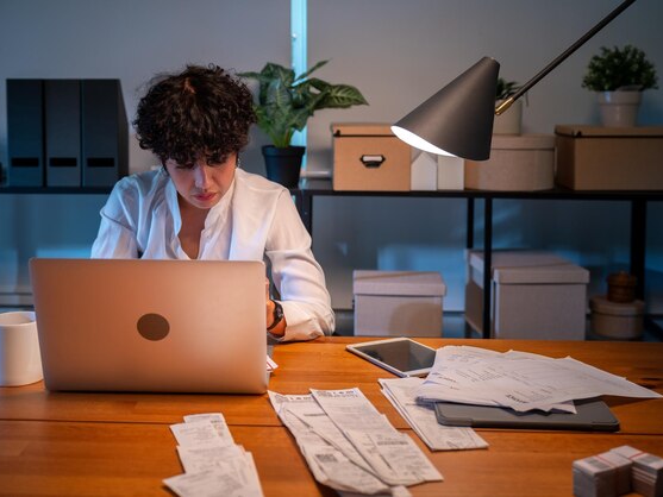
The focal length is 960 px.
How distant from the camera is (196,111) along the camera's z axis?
7.01 ft

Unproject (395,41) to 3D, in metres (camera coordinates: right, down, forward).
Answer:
(0.27, -0.86, 3.98)

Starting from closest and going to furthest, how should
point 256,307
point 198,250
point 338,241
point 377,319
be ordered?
point 256,307 < point 198,250 < point 377,319 < point 338,241

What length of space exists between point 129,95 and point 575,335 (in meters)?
2.05

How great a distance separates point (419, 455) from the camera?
1.41 m

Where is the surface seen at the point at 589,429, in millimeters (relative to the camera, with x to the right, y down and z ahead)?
(414, 291, 1539)

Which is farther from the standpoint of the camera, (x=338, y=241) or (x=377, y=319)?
(x=338, y=241)

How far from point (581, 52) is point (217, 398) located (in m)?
2.83

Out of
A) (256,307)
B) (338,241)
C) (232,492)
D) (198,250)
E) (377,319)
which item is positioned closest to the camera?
(232,492)

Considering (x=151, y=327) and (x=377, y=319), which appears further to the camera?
(x=377, y=319)

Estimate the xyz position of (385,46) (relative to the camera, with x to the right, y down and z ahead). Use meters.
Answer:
(0.22, -0.84, 3.98)

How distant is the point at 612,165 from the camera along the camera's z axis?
11.4 feet

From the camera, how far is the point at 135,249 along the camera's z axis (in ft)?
7.73

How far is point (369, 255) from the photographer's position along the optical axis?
417 cm

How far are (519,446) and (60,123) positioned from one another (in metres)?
2.56

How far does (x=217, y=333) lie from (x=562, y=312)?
2176mm

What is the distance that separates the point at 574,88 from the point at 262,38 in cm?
132

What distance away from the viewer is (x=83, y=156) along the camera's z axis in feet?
11.7

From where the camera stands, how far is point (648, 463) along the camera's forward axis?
1.29m

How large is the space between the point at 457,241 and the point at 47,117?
5.82 feet

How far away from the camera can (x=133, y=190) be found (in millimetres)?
2367

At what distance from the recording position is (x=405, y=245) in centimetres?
417
